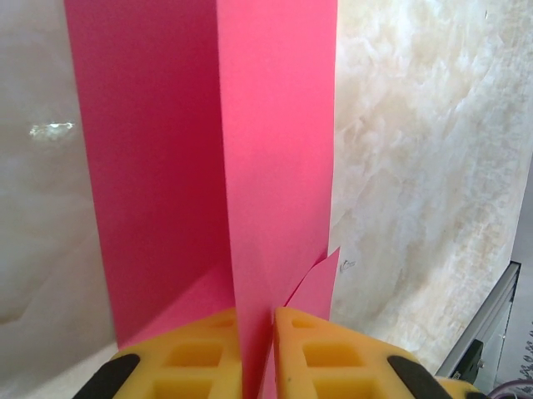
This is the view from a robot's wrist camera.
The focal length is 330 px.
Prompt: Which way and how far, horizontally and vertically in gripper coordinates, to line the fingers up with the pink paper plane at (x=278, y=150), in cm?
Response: 0.5 to the right, then 3.9 up

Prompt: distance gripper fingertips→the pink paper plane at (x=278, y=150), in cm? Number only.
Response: 5.4

